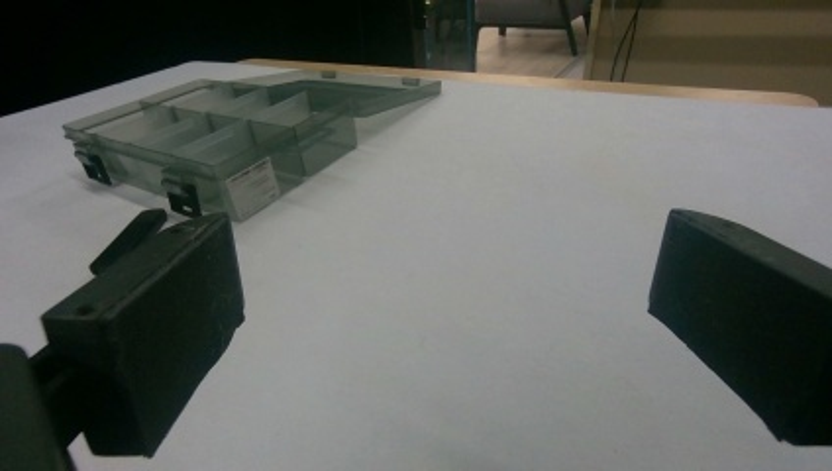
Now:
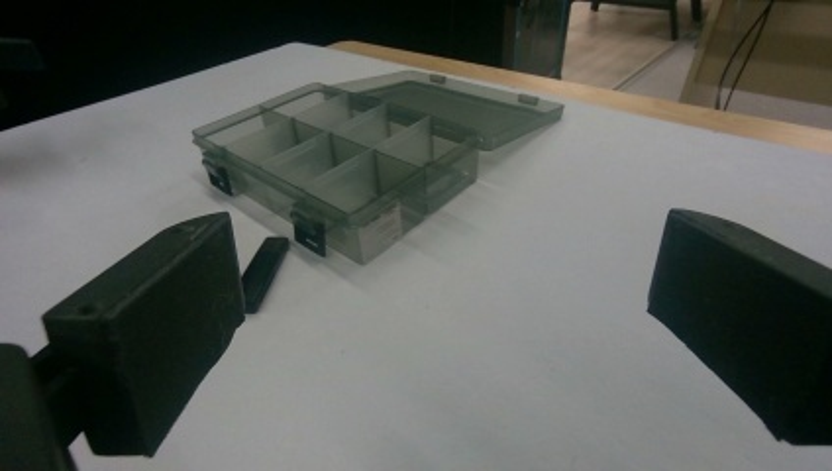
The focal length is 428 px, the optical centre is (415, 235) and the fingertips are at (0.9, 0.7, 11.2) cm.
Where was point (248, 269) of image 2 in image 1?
[118, 238]
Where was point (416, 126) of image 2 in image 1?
[293, 100]
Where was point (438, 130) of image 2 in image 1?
[320, 109]
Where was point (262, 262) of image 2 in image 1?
[135, 231]
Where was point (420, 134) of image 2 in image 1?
[299, 109]
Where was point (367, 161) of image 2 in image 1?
[243, 131]
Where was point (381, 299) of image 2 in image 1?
[255, 246]
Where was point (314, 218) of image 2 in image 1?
[185, 180]
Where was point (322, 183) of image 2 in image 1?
[194, 151]
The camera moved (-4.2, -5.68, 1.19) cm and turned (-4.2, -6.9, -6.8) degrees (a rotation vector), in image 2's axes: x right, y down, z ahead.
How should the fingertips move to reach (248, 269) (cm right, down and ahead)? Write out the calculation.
In image 1: (118, 238)
Lens distortion: small
Corrected for the turn = (118, 238) rotated by (4.2, 6.9, 6.8) degrees = (191, 178)
Shift in y = 178 − 269 = -91 px
Pixels from centre = 178 − 235 = -57 px
Depth = (focal length × move down − pixels from centre × move ahead) ÷ shift = (428 × (-5.68) − (-57) × 1.19) ÷ (-91) = (-2431.04 − (-67.83)) ÷ (-91) = -2363.21 ÷ (-91) = 26.0 cm
Right of the camera = (x − centre x) × depth ÷ focal length = (248 − 415) × 26.0 ÷ 428 = -10.1 cm
Down from the camera = (y − centre y) × depth ÷ focal length = (269 − 235) × 26.0 ÷ 428 = 2.1 cm
From the fingertips = (right, down, depth) − fingertips = (-10.1, 2.1, 26.0) − (0.9, 0.7, 11.2) = (-11.0, 1.4, 14.8) cm
Between the fingers? no
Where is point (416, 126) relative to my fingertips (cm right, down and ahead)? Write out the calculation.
In image 1: (293, 100)
Lens distortion: small
Corrected for the turn = (293, 100) rotated by (4.2, 6.9, 6.8) degrees = (363, 58)
Shift in y = 58 − 126 = -68 px
Pixels from centre = 58 − 235 = -177 px
Depth = (focal length × move down − pixels from centre × move ahead) ÷ shift = (428 × (-5.68) − (-177) × 1.19) ÷ (-68) = (-2431.04 − (-210.63)) ÷ (-68) = -2220.41 ÷ (-68) = 32.7 cm
Right of the camera = (x − centre x) × depth ÷ focal length = (416 − 415) × 32.7 ÷ 428 = 0.1 cm
Down from the camera = (y − centre y) × depth ÷ focal length = (126 − 235) × 32.7 ÷ 428 = -8.3 cm
From the fingertips = (right, down, depth) − fingertips = (0.1, -8.3, 32.7) − (0.9, 0.7, 11.2) = (-0.8, -9.0, 21.5) cm
Between the fingers? no
